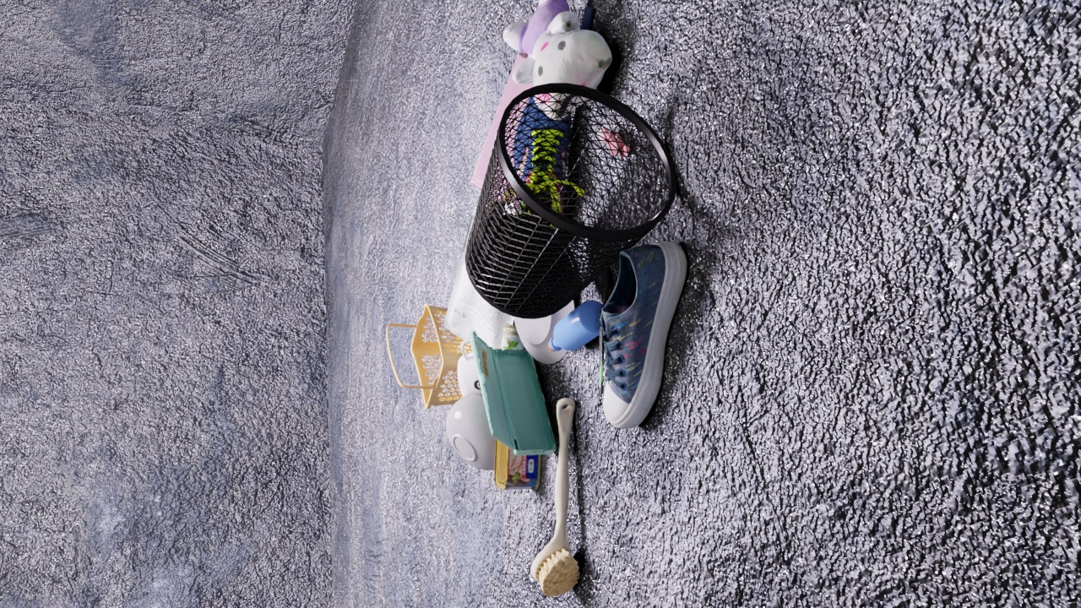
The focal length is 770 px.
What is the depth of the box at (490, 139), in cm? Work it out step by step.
Opposite edges: (524, 57), (477, 188)
Actual size across the line of sight ≈ 23.2 cm
Apparent size = √((524 − 477)² + (188 − 57)²) = 139 px
Distance = focal length × actual size ÷ apparent size = 770 × 23.2 ÷ 139 = 128.5 cm
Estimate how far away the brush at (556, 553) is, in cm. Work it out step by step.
Opposite edges: (556, 402), (555, 595)
Actual size across the line of sight ≈ 27.1 cm
Apparent size = √((556 − 555)² + (595 − 402)²) = 193 px
Distance = focal length × actual size ÷ apparent size = 770 × 27.1 ÷ 193 = 108.1 cm
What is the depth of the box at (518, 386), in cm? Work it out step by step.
Opposite edges: (474, 333), (552, 453)
Actual size across the line of sight ≈ 21.7 cm
Apparent size = √((552 − 474)² + (453 − 333)²) = 143 px
Distance = focal length × actual size ÷ apparent size = 770 × 21.7 ÷ 143 = 116.8 cm
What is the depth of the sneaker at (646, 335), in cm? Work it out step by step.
Opposite edges: (660, 242), (615, 427)
Actual size across the line of sight ≈ 22.5 cm
Apparent size = √((660 − 615)² + (427 − 242)²) = 190 px
Distance = focal length × actual size ÷ apparent size = 770 × 22.5 ÷ 190 = 91.2 cm
